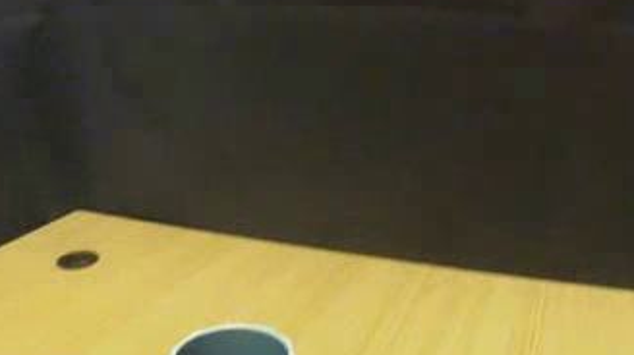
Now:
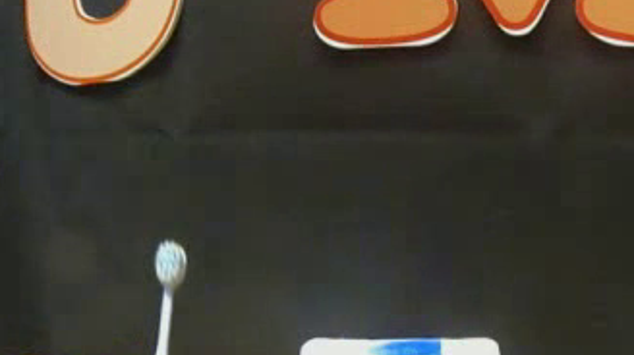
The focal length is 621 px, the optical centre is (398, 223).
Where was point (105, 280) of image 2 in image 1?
[151, 136]
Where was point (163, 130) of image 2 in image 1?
[213, 2]
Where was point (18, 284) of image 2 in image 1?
[67, 142]
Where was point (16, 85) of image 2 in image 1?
out of view
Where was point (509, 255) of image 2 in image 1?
[514, 121]
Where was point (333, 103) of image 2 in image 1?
out of view
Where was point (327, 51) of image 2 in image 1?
out of view
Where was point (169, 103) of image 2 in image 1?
out of view
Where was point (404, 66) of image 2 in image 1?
out of view
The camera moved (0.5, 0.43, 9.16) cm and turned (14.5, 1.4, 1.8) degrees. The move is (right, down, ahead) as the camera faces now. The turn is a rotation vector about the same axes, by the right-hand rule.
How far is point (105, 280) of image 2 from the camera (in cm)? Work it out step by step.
Same point in image 1: (151, 136)
Lens distortion: too large to triangulate
Estimated depth ≈ 62.7 cm
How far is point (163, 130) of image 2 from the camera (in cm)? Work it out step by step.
Same point in image 1: (213, 2)
Lens distortion: too large to triangulate
Estimated depth ≈ 56.0 cm
